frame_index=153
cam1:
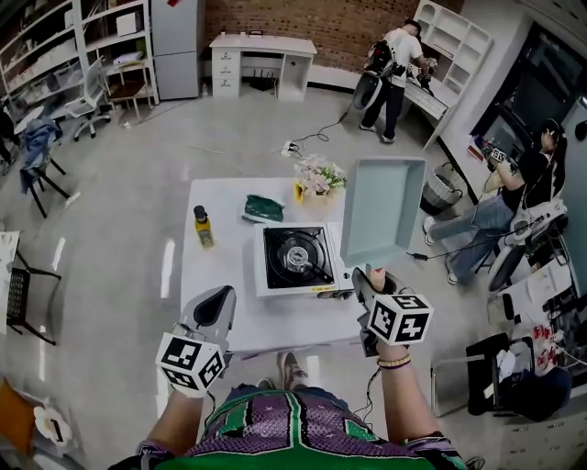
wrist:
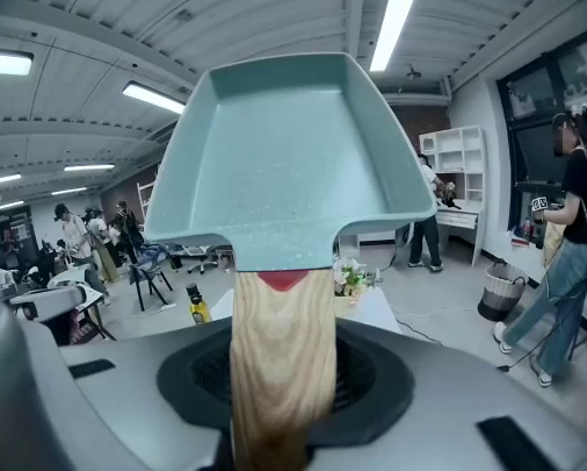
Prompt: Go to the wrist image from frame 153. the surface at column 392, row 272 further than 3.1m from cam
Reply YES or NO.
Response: NO

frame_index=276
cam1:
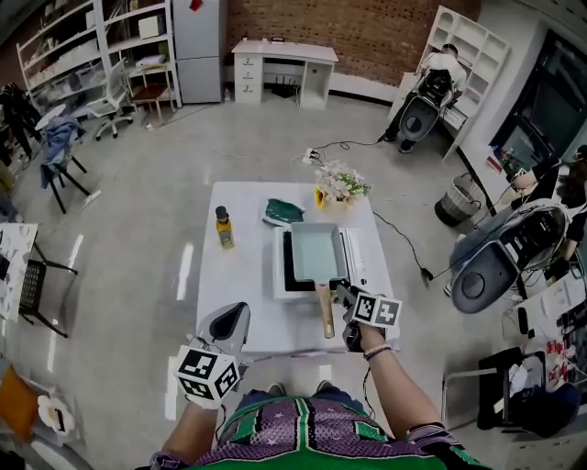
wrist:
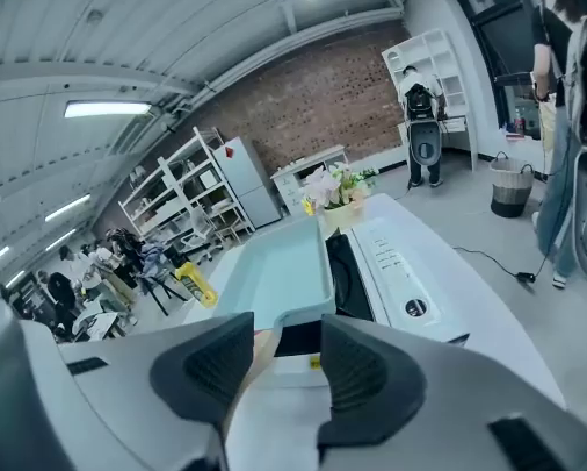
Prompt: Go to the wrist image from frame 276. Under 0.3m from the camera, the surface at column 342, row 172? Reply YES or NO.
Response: NO

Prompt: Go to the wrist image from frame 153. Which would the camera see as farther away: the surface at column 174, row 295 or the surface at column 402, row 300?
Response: The surface at column 174, row 295

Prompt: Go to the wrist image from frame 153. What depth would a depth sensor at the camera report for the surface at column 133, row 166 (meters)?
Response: Around 3.90m

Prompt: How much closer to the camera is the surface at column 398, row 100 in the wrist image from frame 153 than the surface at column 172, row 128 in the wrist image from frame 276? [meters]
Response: 0.55m

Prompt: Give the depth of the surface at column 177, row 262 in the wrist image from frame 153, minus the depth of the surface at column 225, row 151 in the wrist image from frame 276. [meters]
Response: 0.95m

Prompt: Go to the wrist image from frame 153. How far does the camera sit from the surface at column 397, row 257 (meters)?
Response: Around 2.59m

